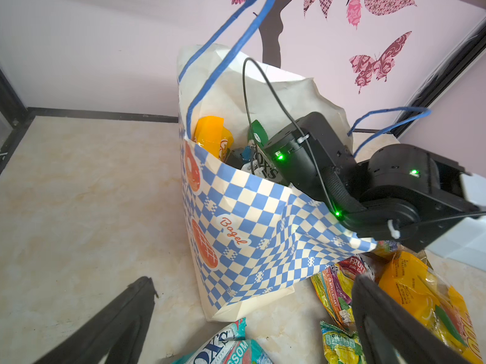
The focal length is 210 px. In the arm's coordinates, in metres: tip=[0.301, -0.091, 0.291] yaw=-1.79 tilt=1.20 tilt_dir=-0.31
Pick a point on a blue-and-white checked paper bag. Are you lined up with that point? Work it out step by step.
Blue-and-white checked paper bag: at (266, 237)
Where the gripper would land, going straight down: (209, 341)
Error right in the picture ≈ 0.020 m
Error up in the picture ≈ 0.040 m
Picture right, in the arm's axes = (cos(yaw), sin(yaw)) = (cos(-1.79), sin(-1.79)) = (-0.217, -0.976)
Picture up, in the arm's axes = (-sin(yaw), cos(yaw)) = (0.976, -0.217)
Move = error right × picture right + error up × picture up = 0.020 × (-0.217, -0.976) + 0.040 × (0.976, -0.217) = (0.035, -0.028) m
New position = tip + move = (0.301, -0.091) + (0.035, -0.028) = (0.336, -0.119) m
Length of the move = √(0.035² + (-0.028)²) = 0.045 m
Lined up (within 0.02 m)? 0.045 ≥ 0.02, so no
